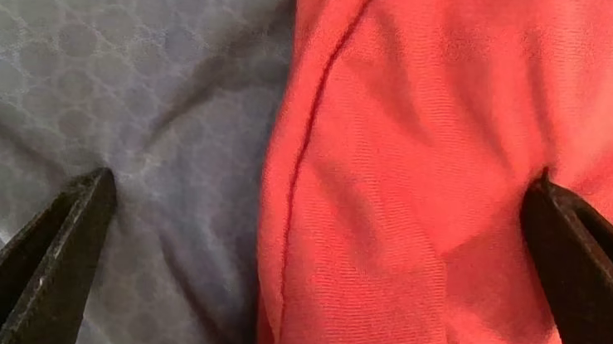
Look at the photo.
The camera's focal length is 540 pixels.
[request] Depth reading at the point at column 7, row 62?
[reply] About 0.092 m
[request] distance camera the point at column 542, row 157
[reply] About 0.117 m
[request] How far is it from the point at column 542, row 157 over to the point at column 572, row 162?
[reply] About 0.008 m
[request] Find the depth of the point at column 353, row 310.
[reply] About 0.110 m
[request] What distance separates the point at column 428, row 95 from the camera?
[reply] About 0.105 m
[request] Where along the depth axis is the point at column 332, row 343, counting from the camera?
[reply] About 0.110 m
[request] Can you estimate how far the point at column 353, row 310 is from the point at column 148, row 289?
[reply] About 0.044 m
